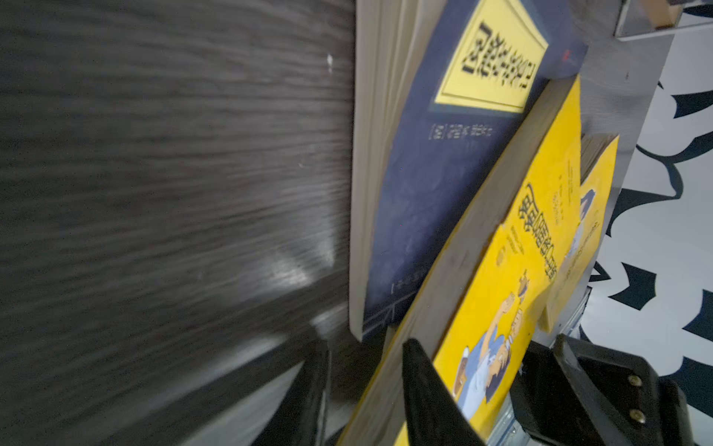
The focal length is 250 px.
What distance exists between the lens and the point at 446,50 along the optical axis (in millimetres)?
68

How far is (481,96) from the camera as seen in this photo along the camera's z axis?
0.091 metres

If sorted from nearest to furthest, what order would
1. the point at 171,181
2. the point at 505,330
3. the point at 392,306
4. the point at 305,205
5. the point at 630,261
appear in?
the point at 171,181 → the point at 305,205 → the point at 392,306 → the point at 505,330 → the point at 630,261

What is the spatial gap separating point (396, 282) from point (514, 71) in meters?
0.093

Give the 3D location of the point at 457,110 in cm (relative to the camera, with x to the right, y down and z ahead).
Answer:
(3.1, -3.3, 8.5)

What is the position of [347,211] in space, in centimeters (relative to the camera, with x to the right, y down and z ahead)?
(-0.7, -0.1, 9.0)

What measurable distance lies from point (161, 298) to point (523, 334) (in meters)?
0.216

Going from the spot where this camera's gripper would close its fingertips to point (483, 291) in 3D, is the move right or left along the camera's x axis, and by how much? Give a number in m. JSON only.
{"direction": "right", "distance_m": 0.056}

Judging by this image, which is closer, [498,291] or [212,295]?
[212,295]

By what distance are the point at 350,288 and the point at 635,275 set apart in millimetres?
824

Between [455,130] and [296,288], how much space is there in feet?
0.253

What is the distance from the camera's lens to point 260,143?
6.6cm

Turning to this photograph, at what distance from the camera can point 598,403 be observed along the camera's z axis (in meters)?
0.161

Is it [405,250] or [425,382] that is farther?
[405,250]

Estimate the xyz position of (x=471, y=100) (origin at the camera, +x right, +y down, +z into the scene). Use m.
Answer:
(0.037, -0.037, 0.087)

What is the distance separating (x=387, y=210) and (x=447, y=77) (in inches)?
1.61

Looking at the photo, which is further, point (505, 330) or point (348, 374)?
point (505, 330)

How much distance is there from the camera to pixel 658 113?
1.696 ft

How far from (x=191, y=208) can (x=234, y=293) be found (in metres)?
0.026

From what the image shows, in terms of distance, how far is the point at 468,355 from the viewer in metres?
0.121

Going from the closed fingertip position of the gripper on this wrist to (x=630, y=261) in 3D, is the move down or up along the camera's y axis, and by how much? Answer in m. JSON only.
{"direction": "down", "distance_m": 0.057}

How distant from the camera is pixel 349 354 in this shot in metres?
0.114

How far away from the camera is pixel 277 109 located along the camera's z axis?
0.216ft

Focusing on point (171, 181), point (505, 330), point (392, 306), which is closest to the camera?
point (171, 181)

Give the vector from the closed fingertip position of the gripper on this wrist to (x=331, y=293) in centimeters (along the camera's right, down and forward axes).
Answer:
(-1.2, -2.2, 0.2)

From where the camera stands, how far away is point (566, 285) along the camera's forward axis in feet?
1.023

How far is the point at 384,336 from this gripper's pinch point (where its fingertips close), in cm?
3.3
